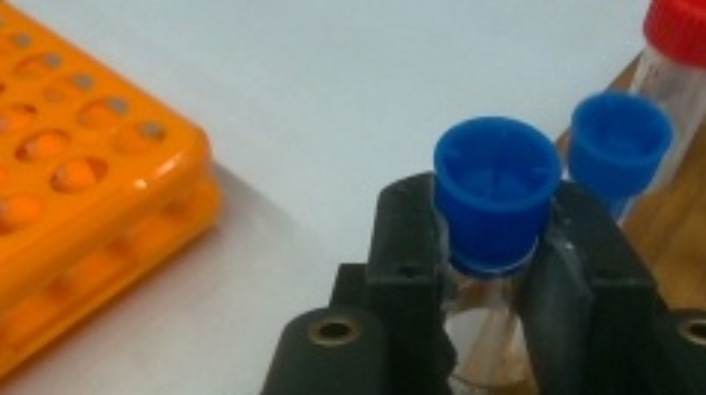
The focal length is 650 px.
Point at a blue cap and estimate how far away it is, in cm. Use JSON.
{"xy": [495, 160], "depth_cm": 8.7}
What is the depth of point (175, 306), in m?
0.23
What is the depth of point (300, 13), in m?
0.37
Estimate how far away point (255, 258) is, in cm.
24.3
